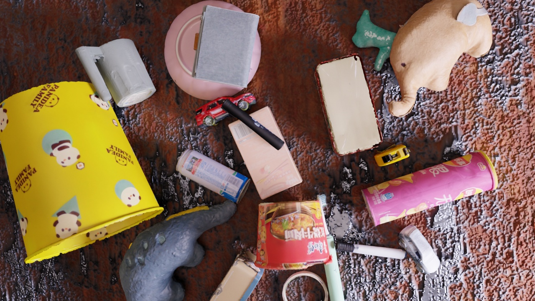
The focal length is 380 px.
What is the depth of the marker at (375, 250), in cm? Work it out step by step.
Edges: (336, 246), (406, 254)
True span across the view ≈ 12.9 cm
Apparent span = √((406 - 336)² + (254 - 246)²) = 70 px
Depth = focal length × true span / apparent span = 380 × 12.9 / 70 = 70.0 cm
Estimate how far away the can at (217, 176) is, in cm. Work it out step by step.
Edges: (179, 158), (245, 191)
True span across the view ≈ 14.1 cm
Apparent span = √((245 - 179)² + (191 - 158)²) = 74 px
Depth = focal length × true span / apparent span = 380 × 14.1 / 74 = 72.4 cm
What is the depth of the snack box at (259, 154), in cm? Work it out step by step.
Edges: (250, 114), (285, 189)
True span across the view ≈ 15.8 cm
Apparent span = √((285 - 250)² + (189 - 114)²) = 83 px
Depth = focal length × true span / apparent span = 380 × 15.8 / 83 = 72.3 cm
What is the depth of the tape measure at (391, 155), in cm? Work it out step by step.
Edges: (375, 161), (408, 148)
True span across the view ≈ 6.2 cm
Apparent span = √((408 - 375)² + (161 - 148)²) = 35 px
Depth = focal length × true span / apparent span = 380 × 6.2 / 35 = 67.3 cm
